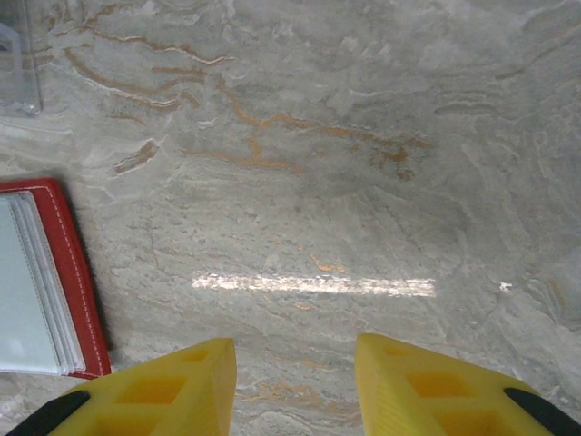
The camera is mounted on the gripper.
Prompt: Depth to pixel column 460, row 113, please. Answer in millimeters. No need to be exact. Spell it out.
Response: One hundred eleven millimetres

Prompt: does pixel column 188, row 83 exceed 60 millimetres in distance from the camera
Write 1 for yes and 0 for no.
Response: 1

Prompt: I want to know how far pixel column 243, row 47 is from the camera. Answer in millimeters. No need to be exact. Spell it out.
Response: One hundred twenty-two millimetres

Prompt: Guess how far pixel column 93, row 99 is from the lens. Answer in millimeters. No need to be exact. Spell it out.
Response: One hundred forty-three millimetres

